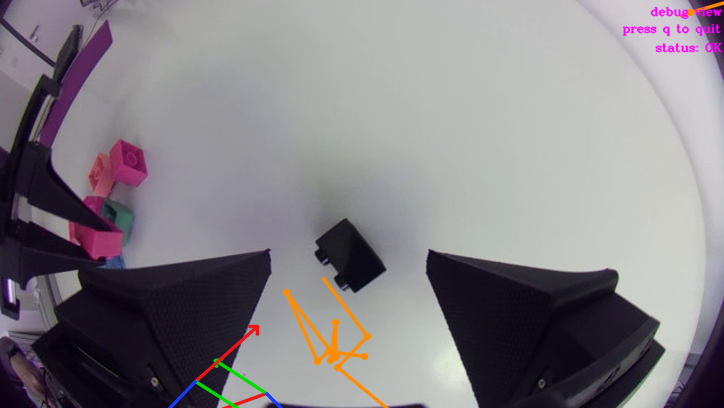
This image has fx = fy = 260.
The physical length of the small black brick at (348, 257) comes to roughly thirty-one millimetres.
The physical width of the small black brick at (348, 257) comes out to twenty millimetres.
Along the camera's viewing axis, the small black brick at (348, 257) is one hundred seventeen millimetres out.
